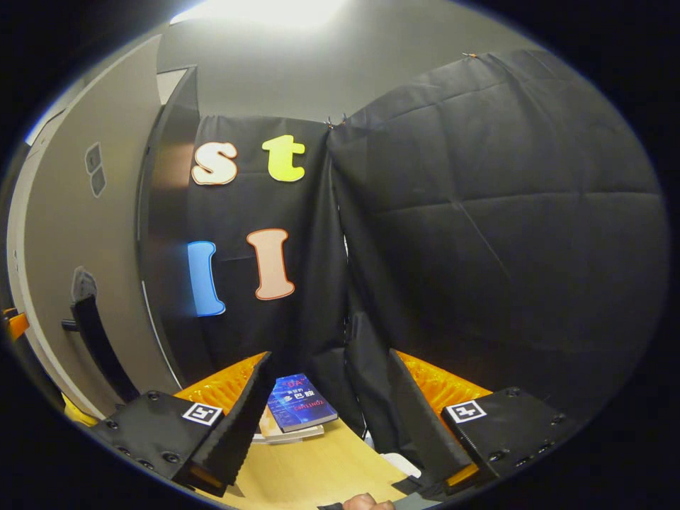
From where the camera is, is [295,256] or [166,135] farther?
[295,256]

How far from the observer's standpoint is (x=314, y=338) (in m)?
0.940

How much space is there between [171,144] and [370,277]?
30.24 inches

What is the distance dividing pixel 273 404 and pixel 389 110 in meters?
1.164

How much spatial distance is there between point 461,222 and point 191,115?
75.1 cm

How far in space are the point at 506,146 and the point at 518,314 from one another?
442mm

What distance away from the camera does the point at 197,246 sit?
2.227 feet

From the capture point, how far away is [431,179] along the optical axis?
0.564 meters

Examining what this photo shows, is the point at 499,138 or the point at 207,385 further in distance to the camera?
the point at 499,138

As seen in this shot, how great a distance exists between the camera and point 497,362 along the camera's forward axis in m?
0.423

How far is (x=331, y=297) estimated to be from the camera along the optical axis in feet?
3.094

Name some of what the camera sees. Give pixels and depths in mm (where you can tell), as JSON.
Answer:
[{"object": "blue book", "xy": [300, 411], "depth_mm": 478}, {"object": "wooden table", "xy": [300, 474]}, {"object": "yellow plush toy", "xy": [72, 412]}]

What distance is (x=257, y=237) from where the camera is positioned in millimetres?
835

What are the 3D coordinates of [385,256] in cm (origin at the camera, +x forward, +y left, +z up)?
(75.4, -15.4, -0.4)

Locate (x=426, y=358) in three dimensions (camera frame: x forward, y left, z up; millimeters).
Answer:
(623, -283, -376)

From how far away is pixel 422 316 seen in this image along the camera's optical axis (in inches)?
25.14

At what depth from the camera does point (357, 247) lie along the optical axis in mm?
879

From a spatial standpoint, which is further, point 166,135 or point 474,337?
point 474,337
